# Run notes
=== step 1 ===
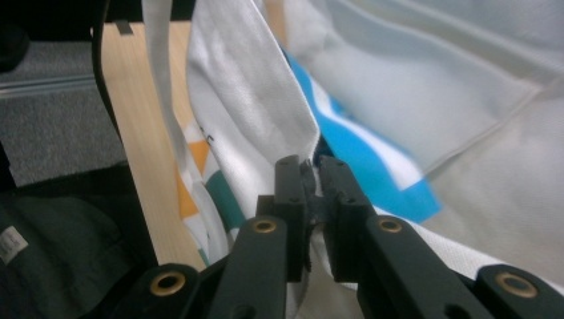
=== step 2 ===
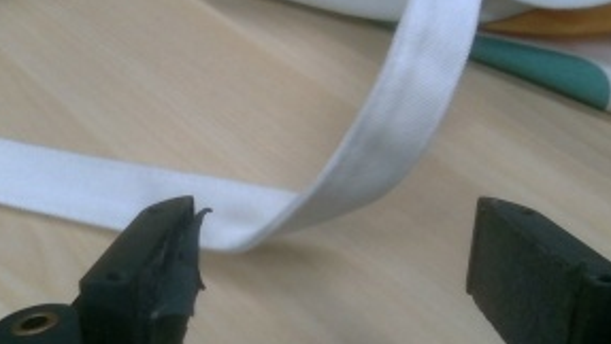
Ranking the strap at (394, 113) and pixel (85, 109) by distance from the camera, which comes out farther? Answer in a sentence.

Looking at the strap at (394, 113) and pixel (85, 109), the one further back is pixel (85, 109).

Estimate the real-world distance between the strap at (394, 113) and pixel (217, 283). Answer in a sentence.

A string stretched from the strap at (394, 113) to pixel (217, 283) would measure 8.0 cm.

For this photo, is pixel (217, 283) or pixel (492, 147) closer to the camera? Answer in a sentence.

Of pixel (217, 283) and pixel (492, 147), the one in front from the camera's view is pixel (217, 283).

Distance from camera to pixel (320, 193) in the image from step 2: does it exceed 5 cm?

Yes.

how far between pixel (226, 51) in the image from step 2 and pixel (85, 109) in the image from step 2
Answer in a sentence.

The distance of pixel (226, 51) in the image from step 2 from pixel (85, 109) in the image from step 2 is about 6.6 cm.

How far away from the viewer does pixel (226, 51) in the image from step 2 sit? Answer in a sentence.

Relative to the camera, pixel (226, 51) in the image from step 2 sits at a depth of 21.2 cm.

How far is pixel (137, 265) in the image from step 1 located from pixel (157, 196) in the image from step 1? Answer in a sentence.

The distance separating pixel (137, 265) in the image from step 1 and pixel (157, 196) in the image from step 1 is roughly 12.4 cm.

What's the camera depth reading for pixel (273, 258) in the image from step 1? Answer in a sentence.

The z-distance from the camera to pixel (273, 258) in the image from step 1 is 6.0 cm.

